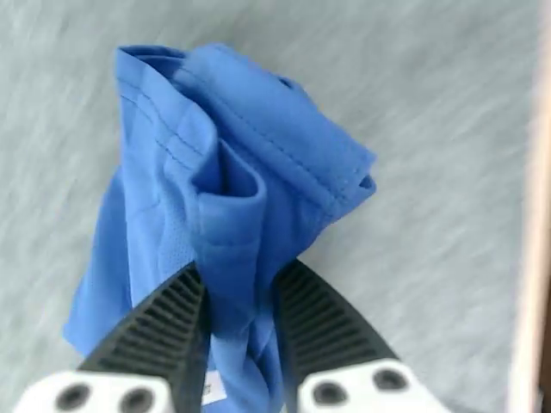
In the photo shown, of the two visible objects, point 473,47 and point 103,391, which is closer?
point 103,391

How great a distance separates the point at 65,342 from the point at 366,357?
226 millimetres

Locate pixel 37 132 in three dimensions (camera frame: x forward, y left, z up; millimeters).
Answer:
(223, 132, 39)

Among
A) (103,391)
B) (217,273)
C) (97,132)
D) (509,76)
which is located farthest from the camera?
(97,132)

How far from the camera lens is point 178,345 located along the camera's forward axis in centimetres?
9.0

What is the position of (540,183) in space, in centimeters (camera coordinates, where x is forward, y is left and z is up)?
(17.8, -12.2, 0.8)

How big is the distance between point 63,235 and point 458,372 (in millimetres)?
230

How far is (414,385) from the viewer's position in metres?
0.076

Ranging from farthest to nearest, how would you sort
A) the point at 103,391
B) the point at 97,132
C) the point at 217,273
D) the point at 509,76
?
the point at 97,132, the point at 509,76, the point at 217,273, the point at 103,391

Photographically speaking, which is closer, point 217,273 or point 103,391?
point 103,391

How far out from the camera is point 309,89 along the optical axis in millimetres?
190

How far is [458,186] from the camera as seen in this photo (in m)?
0.185

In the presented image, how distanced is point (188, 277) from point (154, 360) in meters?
0.029

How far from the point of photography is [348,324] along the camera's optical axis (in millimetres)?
94

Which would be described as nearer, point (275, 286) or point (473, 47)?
point (275, 286)

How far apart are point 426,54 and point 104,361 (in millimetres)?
173

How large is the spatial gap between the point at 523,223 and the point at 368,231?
6.9 cm

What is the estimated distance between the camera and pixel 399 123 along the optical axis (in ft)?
0.607

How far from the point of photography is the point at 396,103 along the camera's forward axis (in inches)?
7.23

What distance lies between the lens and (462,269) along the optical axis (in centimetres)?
19.1

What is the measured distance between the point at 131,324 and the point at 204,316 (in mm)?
20

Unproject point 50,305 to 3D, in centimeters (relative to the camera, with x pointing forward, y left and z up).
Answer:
(24.3, 13.6, -6.4)

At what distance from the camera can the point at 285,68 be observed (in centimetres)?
19.1
